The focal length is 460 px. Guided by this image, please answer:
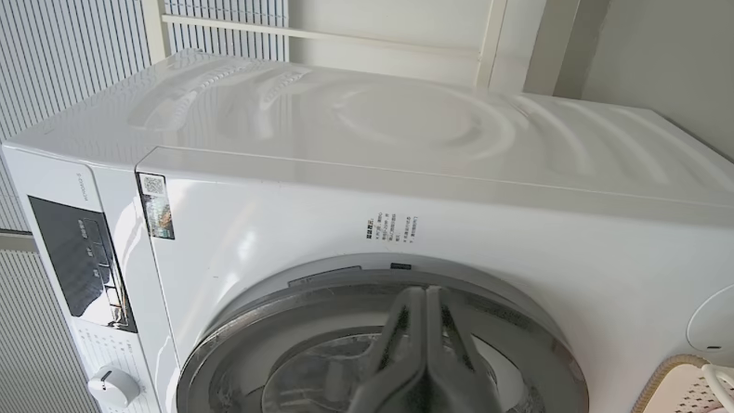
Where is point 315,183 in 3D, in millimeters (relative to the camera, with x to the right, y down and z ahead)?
(-46, -20, 424)

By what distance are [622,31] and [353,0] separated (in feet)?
2.109

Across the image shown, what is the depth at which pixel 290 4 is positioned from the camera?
1.247m

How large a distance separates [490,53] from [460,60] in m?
0.090

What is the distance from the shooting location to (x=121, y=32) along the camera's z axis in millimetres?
1306

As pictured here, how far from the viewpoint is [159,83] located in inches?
25.27

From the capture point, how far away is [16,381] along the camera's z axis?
1.842 metres

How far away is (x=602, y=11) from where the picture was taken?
101.9 cm

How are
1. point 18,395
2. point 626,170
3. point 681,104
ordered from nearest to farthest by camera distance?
point 626,170, point 681,104, point 18,395

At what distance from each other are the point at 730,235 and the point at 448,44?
0.984 metres

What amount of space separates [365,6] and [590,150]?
0.850m

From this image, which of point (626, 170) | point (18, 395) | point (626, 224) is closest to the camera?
point (626, 224)

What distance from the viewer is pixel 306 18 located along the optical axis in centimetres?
126.0

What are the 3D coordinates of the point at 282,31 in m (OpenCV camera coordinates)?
(-0.208, -0.436, 1.240)

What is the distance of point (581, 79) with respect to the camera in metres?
1.085

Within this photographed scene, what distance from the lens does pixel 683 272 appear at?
1.401 feet

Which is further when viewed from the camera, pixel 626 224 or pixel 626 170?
pixel 626 170

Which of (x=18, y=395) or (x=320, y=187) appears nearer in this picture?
(x=320, y=187)

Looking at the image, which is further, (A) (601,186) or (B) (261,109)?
(B) (261,109)

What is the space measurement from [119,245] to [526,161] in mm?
425

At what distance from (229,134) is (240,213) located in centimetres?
11.3

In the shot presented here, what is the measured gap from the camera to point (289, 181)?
16.70 inches

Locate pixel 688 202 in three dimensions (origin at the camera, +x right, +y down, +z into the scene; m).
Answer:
(0.328, -0.006, 0.443)
